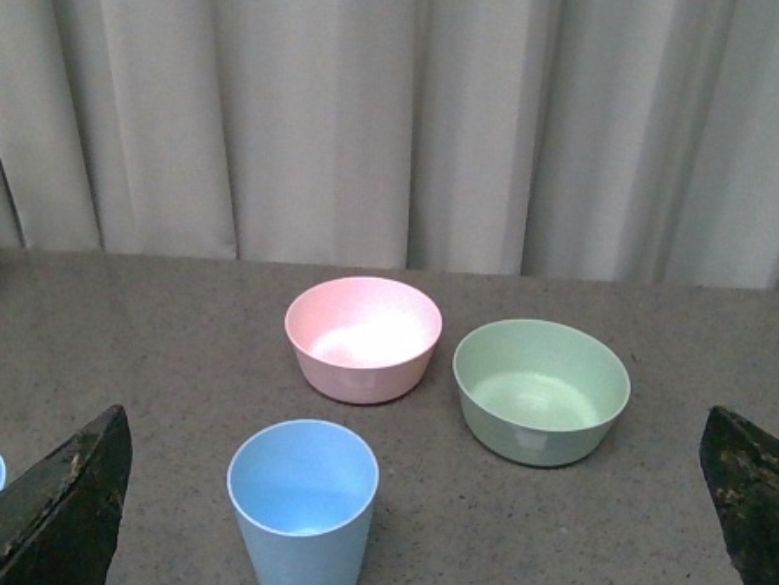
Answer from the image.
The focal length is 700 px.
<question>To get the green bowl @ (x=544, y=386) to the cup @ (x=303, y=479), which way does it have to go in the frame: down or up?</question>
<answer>down</answer>
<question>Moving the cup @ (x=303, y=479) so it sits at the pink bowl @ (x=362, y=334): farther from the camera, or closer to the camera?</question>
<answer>farther</answer>
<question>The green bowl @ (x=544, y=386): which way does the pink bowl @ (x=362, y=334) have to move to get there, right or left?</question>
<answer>right</answer>
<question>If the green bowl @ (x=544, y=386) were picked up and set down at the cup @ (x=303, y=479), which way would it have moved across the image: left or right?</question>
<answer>left</answer>
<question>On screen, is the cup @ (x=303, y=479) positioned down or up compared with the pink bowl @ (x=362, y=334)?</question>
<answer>down</answer>
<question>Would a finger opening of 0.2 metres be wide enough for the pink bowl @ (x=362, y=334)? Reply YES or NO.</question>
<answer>YES</answer>
